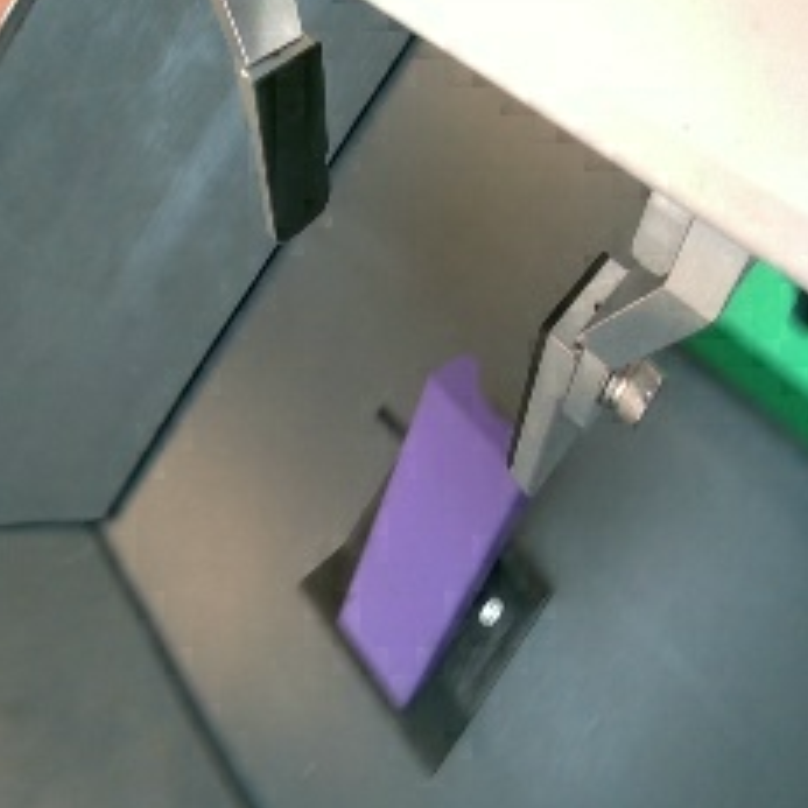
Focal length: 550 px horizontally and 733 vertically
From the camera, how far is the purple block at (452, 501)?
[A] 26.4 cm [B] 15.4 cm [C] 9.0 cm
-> [A]
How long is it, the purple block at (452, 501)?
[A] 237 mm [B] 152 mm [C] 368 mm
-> [B]
